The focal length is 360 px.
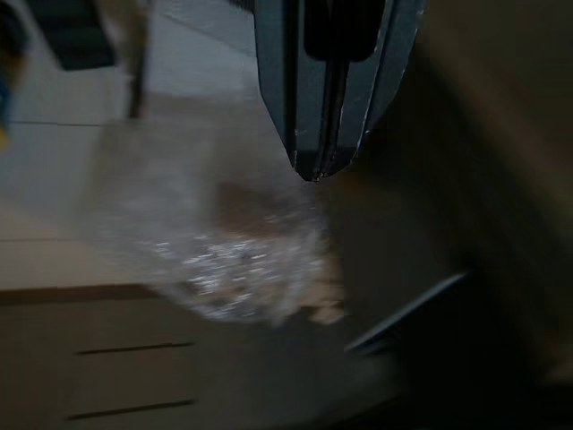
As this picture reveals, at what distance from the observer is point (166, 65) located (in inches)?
20.08

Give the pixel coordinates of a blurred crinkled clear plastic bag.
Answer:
[224,242]

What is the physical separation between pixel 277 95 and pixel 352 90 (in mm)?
16

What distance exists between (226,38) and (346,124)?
18.87 inches

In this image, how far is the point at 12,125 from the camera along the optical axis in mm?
908

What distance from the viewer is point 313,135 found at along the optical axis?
0.275ft

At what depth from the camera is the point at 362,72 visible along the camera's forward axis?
2.73 inches

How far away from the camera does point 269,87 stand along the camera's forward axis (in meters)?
0.074

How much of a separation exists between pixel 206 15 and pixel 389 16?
1.612 feet

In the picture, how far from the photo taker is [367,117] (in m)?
0.079

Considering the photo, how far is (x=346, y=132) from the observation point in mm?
83

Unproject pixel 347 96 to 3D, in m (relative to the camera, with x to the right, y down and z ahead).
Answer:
(0.013, -0.027, 0.074)

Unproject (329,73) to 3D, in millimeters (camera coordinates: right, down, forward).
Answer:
(9, -30, 70)

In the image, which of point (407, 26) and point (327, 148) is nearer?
point (407, 26)

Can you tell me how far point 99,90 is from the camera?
890 mm
